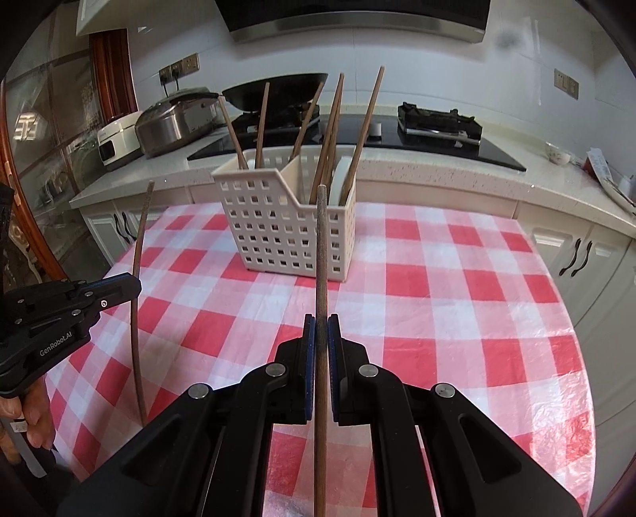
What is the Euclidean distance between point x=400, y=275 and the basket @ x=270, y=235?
17.0cm
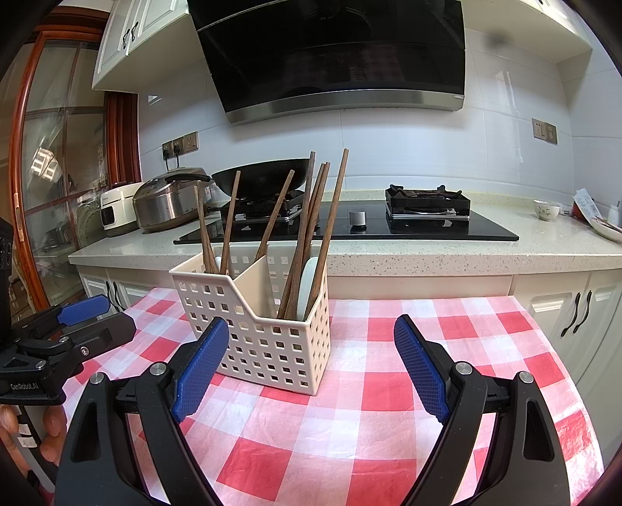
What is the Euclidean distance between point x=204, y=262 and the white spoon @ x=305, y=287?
12.5cm
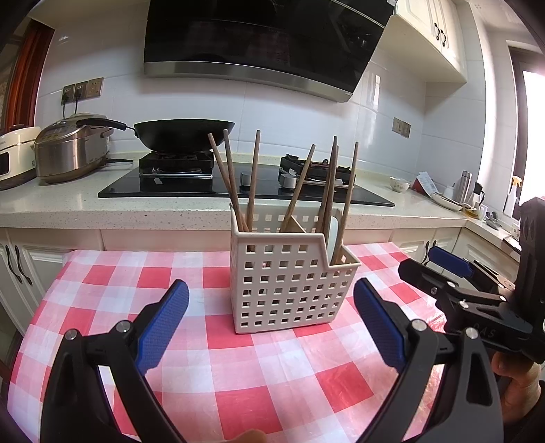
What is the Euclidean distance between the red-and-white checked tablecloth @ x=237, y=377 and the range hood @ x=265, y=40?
92.0cm
